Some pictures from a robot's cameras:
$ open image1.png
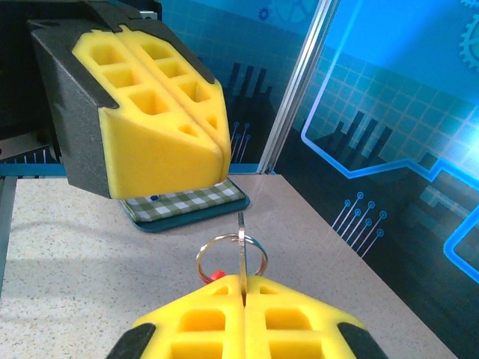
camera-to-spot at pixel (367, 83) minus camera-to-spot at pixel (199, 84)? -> 59.3 cm
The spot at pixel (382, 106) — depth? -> 67.1 cm
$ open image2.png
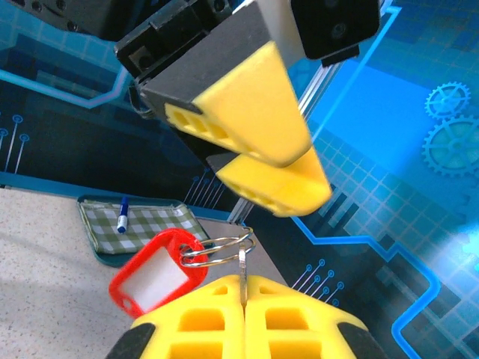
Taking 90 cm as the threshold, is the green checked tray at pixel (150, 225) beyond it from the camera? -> no
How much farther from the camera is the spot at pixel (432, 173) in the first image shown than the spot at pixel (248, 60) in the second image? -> 48.8 cm
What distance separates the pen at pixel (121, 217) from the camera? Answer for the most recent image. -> 66.1 cm
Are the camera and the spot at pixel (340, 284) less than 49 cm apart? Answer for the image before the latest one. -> no
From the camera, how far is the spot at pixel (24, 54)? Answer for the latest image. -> 54.7 cm
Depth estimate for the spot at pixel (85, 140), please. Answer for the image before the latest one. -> 9.7 cm
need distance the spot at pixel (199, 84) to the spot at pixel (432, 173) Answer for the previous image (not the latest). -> 62.2 cm
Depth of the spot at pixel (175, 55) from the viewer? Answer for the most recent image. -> 13.8 cm
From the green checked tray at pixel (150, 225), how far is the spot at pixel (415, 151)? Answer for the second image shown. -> 63.3 cm
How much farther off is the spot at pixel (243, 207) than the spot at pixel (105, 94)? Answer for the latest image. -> 35.6 cm
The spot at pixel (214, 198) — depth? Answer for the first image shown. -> 72.7 cm
